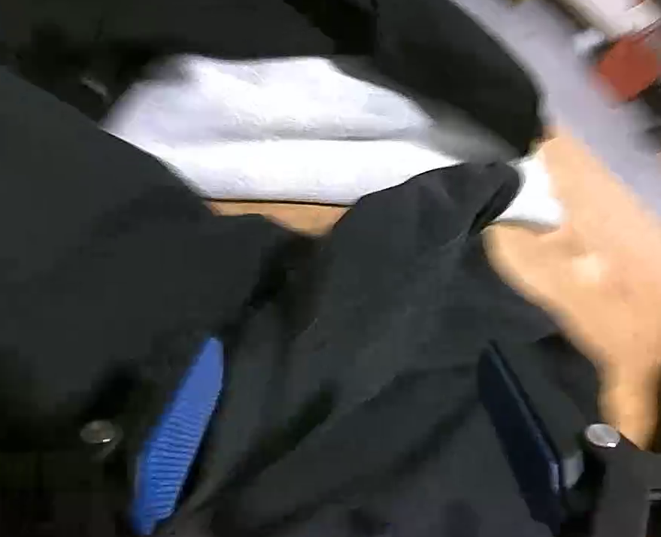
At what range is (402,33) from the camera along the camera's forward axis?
8.58 inches

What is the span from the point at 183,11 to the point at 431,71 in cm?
13.4

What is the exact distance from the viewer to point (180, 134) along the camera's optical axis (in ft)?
0.668

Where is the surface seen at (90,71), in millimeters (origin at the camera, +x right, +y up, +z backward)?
(-114, 89, -182)

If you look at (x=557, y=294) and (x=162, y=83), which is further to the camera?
(x=557, y=294)

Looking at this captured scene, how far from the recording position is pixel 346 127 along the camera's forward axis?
24.4 cm

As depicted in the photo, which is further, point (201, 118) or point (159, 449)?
point (201, 118)

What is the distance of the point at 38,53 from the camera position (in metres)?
0.171

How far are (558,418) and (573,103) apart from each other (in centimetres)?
166.5

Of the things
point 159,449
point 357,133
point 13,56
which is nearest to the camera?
point 159,449

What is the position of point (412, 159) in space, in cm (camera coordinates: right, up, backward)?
(4.8, 6.4, -26.5)

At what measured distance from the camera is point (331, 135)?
9.56 inches

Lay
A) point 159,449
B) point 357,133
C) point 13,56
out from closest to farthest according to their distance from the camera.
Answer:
point 159,449
point 13,56
point 357,133

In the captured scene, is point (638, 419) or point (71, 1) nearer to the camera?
point (71, 1)

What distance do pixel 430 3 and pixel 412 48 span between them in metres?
0.032

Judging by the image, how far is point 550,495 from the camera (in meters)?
0.068

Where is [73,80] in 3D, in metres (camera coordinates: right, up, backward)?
(-0.122, 0.084, -0.179)

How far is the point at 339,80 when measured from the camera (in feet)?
0.761

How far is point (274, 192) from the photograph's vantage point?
22.7cm

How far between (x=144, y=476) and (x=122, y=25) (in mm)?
196

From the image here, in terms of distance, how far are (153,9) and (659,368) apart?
1.506 feet

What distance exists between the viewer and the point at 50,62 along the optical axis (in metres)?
0.175

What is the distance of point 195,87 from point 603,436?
20.8cm
